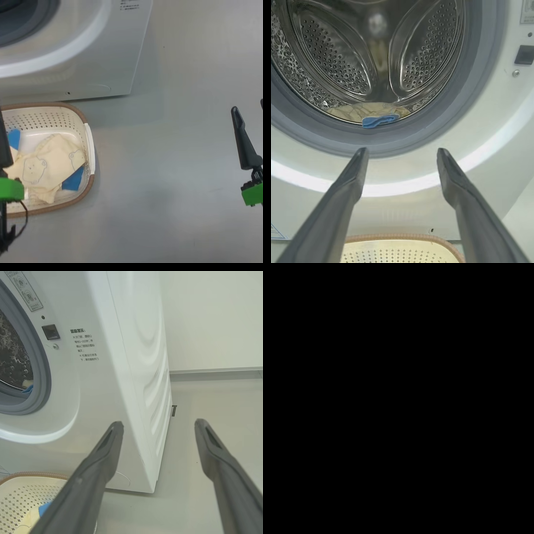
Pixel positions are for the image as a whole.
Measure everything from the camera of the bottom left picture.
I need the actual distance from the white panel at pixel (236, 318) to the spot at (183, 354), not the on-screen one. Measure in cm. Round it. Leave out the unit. 28
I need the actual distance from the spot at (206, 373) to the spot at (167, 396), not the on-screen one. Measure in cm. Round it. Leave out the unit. 49
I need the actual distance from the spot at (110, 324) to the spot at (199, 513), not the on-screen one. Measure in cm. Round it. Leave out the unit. 49
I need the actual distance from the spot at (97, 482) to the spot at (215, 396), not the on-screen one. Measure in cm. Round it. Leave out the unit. 86
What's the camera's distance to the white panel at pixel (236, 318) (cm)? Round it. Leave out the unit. 73
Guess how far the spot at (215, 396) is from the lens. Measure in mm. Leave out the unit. 831
